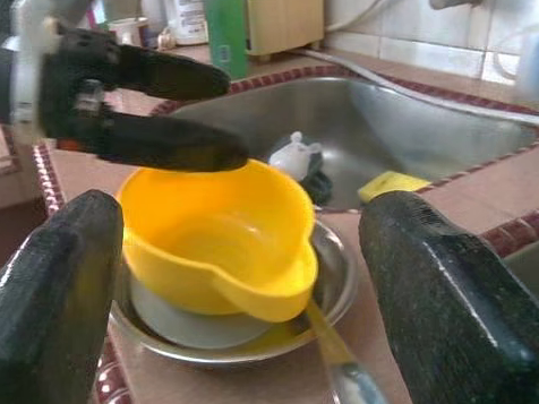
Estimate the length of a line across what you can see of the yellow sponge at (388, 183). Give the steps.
Physical size ≈ 7.7 cm
Edge pixels: (358, 191), (415, 177)
Size in the image = √((415 − 358)² + (191 − 177)²) = 59 px
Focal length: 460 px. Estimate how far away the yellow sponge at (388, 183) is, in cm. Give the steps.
Depth = focal length × physical size ÷ size in the image = 460 × 7.7 ÷ 59 = 60.0 cm
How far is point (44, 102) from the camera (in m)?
0.216
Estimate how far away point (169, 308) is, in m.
0.254
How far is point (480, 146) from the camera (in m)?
0.526
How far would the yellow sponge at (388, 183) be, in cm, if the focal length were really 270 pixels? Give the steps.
Depth = focal length × physical size ÷ size in the image = 270 × 7.7 ÷ 59 = 35.2 cm
